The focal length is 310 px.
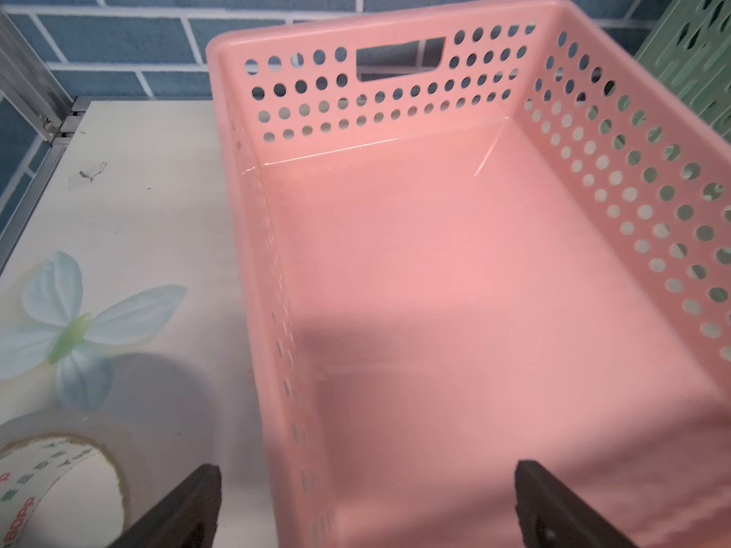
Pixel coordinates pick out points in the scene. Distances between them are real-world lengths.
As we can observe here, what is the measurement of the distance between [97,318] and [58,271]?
54mm

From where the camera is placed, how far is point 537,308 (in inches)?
7.73

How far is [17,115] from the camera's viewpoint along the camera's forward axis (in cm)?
28.9

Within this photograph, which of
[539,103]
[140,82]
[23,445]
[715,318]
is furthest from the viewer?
[140,82]

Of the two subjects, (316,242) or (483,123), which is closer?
(316,242)

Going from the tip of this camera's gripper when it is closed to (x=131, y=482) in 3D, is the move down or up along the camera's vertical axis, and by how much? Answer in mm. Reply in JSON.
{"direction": "down", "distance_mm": 24}

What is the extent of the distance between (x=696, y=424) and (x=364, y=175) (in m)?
0.259

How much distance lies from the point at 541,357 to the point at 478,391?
45 millimetres

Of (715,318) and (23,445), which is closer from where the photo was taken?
(23,445)

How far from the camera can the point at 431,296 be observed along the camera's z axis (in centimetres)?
20.2

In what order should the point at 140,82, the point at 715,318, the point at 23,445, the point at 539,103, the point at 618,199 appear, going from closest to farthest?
the point at 23,445, the point at 715,318, the point at 618,199, the point at 539,103, the point at 140,82

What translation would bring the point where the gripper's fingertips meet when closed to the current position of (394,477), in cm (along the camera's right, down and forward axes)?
(1.3, 4.5, 6.2)

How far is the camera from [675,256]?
0.185 meters

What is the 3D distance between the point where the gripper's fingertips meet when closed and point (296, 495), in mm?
27

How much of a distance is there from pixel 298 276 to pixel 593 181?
0.740 ft

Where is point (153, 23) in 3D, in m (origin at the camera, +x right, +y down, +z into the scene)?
(-0.182, -0.201, 0.274)

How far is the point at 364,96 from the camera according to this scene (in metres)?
0.235

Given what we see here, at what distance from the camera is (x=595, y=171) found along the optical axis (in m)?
0.224

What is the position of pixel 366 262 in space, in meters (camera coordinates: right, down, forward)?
(0.001, -0.007, 0.214)

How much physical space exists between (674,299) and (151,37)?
0.447 metres

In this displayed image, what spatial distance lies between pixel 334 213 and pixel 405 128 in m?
0.098

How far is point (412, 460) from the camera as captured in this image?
6.26 inches

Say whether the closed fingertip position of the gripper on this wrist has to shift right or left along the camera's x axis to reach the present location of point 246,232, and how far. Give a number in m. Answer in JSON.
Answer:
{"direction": "left", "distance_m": 0.051}

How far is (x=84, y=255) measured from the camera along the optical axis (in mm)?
233

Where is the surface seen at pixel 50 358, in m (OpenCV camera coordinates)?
(-0.199, 0.050, 0.195)

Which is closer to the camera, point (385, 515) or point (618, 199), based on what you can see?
point (385, 515)

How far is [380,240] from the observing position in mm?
222
